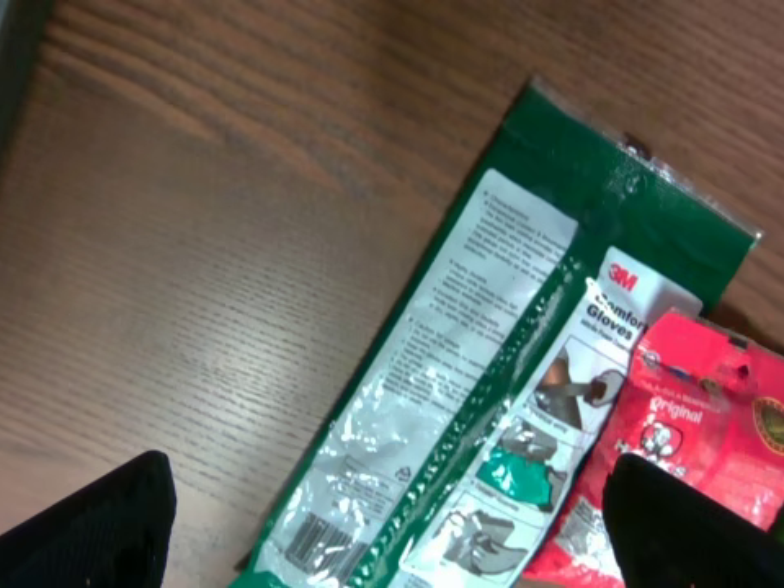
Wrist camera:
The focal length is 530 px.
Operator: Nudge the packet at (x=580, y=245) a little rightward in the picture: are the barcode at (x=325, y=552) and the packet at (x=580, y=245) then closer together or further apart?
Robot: further apart
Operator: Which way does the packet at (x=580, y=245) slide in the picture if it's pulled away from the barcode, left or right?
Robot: right
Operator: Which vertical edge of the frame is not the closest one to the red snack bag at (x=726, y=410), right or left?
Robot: left
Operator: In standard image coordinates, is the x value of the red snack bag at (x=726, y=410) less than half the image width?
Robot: no
